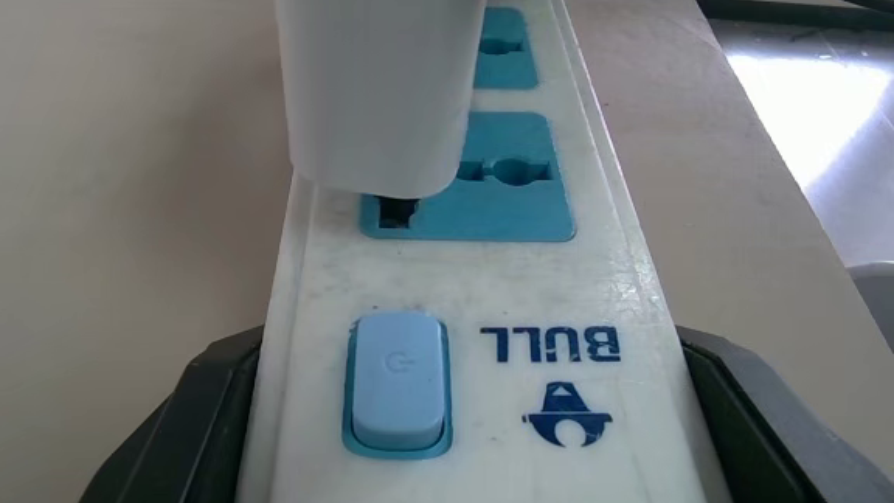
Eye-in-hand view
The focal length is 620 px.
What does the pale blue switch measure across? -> 1.2 cm
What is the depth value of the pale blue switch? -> 7.7 cm
